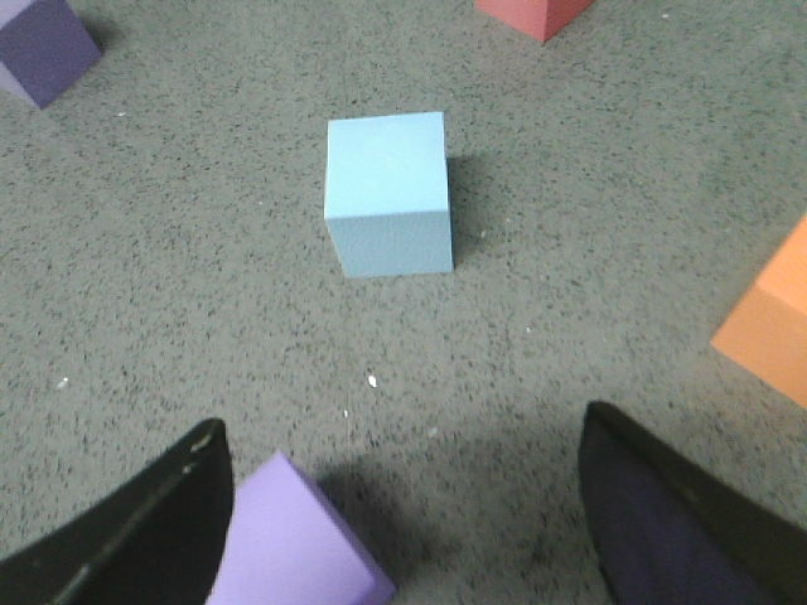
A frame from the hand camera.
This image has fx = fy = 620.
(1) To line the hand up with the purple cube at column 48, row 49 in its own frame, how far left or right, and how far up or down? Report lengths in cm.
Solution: 24.0 left and 7.3 up
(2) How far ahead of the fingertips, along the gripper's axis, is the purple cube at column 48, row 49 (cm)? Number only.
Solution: 34.8
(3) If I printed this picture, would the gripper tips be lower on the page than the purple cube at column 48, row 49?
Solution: yes
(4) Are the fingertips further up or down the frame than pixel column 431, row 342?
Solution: down
